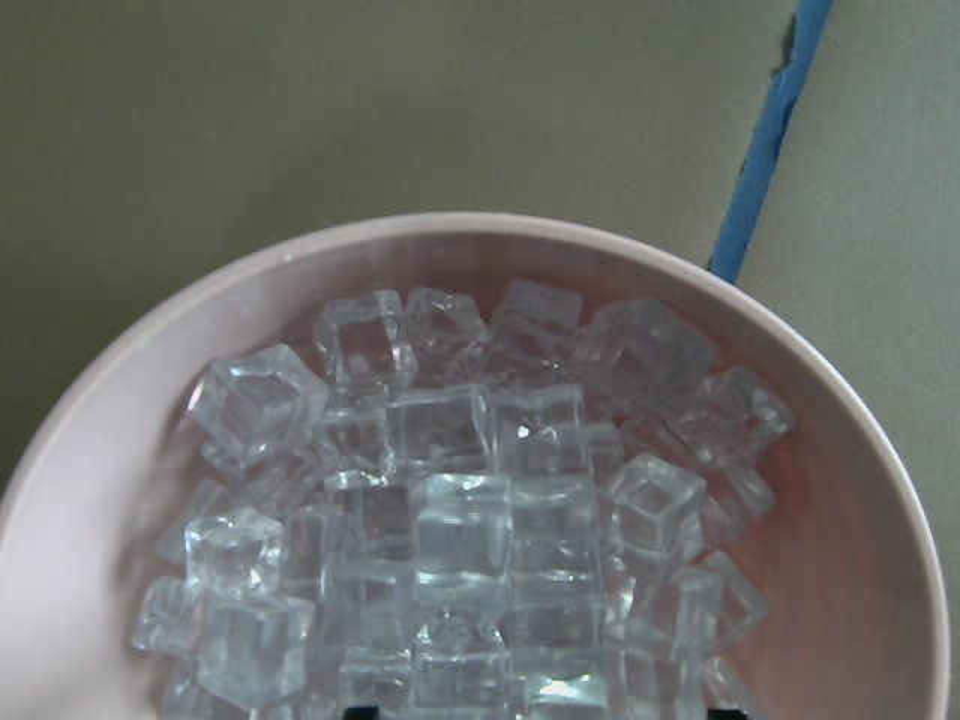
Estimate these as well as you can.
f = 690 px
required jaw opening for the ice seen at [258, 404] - 0.030 metres
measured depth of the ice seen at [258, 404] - 0.169 metres
